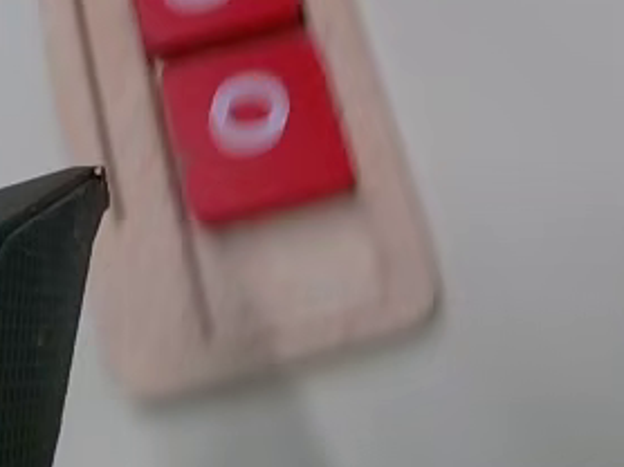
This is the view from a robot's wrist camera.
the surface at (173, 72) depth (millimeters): 160
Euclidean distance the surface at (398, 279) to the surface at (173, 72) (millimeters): 55
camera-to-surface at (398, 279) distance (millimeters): 158
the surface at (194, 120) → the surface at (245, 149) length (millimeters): 11
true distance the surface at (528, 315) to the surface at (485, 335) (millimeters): 8
